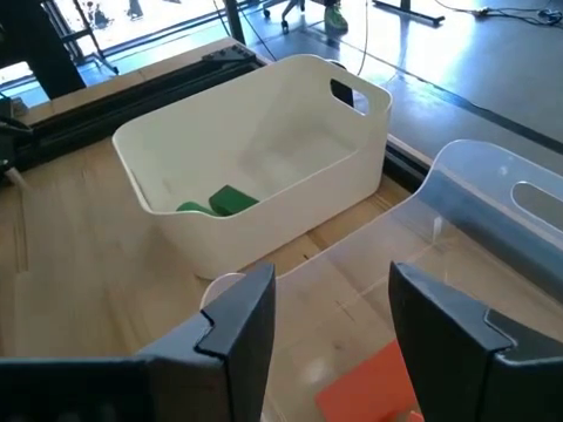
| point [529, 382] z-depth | 5 centimeters |
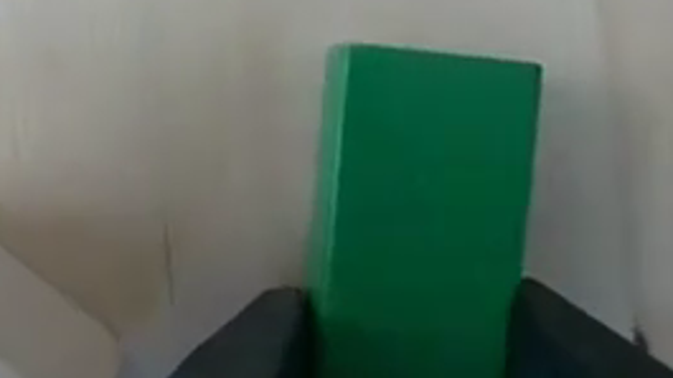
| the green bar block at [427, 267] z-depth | 9 centimeters |
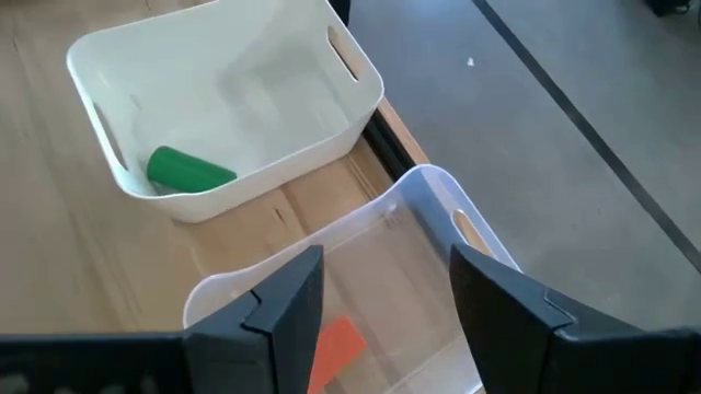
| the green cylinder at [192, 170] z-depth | 28 centimeters |
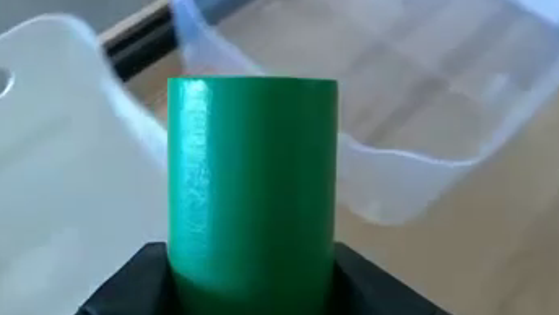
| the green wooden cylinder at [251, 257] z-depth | 8 centimeters |
